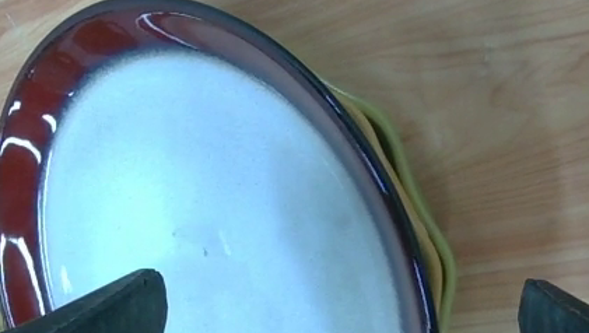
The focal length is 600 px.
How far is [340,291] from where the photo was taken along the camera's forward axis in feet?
0.562

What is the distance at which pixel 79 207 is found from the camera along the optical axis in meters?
0.245

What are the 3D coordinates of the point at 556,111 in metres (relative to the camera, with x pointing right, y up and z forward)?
(0.084, 0.018, 0.185)

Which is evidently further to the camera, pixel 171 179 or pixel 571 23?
pixel 171 179

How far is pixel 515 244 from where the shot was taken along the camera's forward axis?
7.79 inches

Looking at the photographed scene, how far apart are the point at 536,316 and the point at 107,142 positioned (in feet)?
0.538

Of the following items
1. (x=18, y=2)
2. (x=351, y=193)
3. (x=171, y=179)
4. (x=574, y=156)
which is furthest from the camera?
(x=18, y=2)

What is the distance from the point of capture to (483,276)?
205mm

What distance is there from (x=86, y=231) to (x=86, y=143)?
36mm

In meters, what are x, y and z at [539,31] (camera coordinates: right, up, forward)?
(0.077, 0.043, 0.185)

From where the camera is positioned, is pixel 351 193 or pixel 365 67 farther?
pixel 365 67

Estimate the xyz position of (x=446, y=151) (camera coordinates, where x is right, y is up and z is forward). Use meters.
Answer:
(0.053, 0.005, 0.205)

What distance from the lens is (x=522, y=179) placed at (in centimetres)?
19.4

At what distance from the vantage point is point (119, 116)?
0.724ft

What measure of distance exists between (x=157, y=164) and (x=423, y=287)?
10.8 centimetres

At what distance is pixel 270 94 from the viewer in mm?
174

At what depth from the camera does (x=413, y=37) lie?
20.5 centimetres

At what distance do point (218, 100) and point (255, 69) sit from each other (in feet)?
0.066

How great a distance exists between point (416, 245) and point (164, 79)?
0.337ft

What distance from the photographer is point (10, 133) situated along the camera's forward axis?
0.241 metres

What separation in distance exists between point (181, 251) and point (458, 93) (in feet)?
0.359

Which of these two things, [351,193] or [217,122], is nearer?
[351,193]

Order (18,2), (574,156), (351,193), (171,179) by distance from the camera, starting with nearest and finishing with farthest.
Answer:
1. (351,193)
2. (574,156)
3. (171,179)
4. (18,2)
